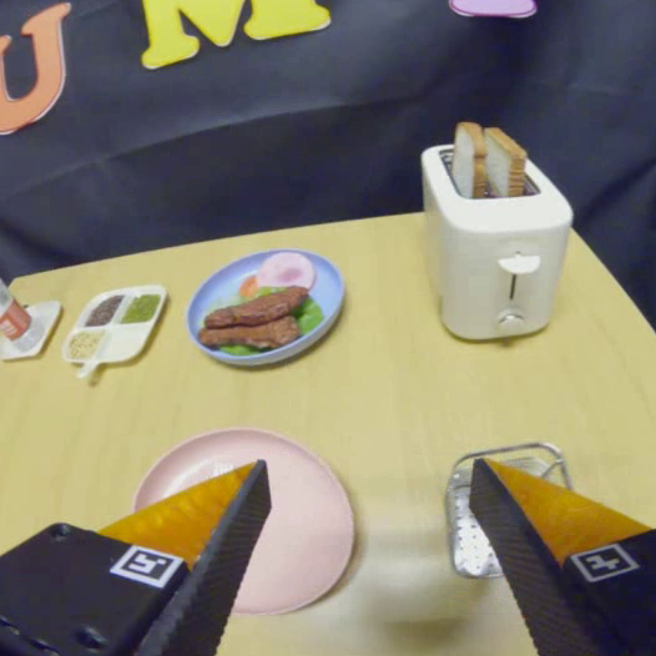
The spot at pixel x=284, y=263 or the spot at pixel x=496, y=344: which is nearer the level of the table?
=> The spot at pixel x=496, y=344
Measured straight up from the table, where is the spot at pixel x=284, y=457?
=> 1.6 cm
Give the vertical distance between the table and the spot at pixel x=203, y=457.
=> 1.9 cm
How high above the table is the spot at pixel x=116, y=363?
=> 0.0 cm
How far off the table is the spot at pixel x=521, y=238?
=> 14.9 cm
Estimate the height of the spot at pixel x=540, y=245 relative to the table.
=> 14.1 cm
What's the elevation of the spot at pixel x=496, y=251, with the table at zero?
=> 13.7 cm
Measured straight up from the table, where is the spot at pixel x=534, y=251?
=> 13.5 cm
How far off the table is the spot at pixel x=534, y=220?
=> 16.4 cm
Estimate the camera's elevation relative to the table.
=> 34.2 cm
